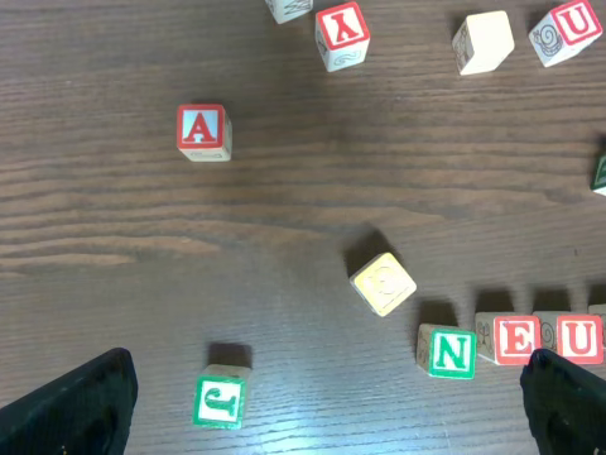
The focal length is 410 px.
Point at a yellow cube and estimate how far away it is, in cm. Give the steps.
Position in the image: (383, 283)
Edges: (366, 263), (400, 304)
Size in the image = √((400 − 366)² + (304 − 263)²) = 53 px
Real size ≈ 3.3 cm
Distance = focal length × real size ÷ size in the image = 410 × 3.3 ÷ 53 = 25.5 cm
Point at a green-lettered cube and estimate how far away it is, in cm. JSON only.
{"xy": [220, 401], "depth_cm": 24.7}
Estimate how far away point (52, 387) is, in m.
0.074
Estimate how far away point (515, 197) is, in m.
0.302
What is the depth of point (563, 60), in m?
0.316
